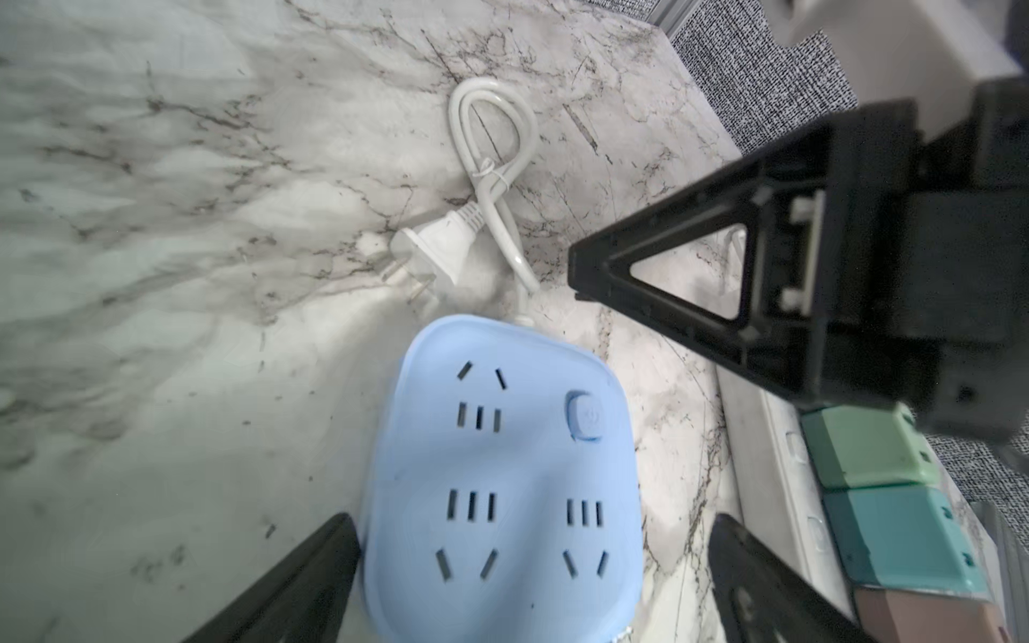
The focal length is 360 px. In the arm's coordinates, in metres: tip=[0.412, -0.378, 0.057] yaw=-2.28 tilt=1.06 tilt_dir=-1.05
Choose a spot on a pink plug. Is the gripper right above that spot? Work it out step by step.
Pink plug: at (925, 617)
Where the gripper would land: (516, 530)
Gap right in the image ≈ 0.197 m
Gap up in the image ≈ -0.033 m
Image right, in the arm's axes = (cos(yaw), sin(yaw)) = (cos(-2.28), sin(-2.28)) = (-0.651, -0.759)
Image up, in the arm's axes = (-sin(yaw), cos(yaw)) = (0.759, -0.651)
Move = gap right × image right + gap up × image up = 0.197 × (-0.651, -0.759) + (-0.033) × (0.759, -0.651) = (-0.153, -0.128) m
Target = tip + move = (0.412, -0.378) + (-0.153, -0.128) = (0.259, -0.506) m
Length of the move = √((-0.153)² + (-0.128)²) = 0.199 m
Lined up (within 0.02 m)? 0.199 ≥ 0.02, so no
